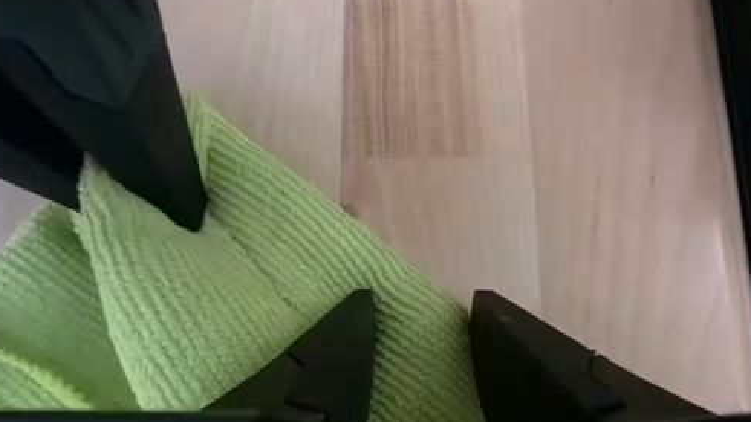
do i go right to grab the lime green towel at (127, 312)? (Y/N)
N

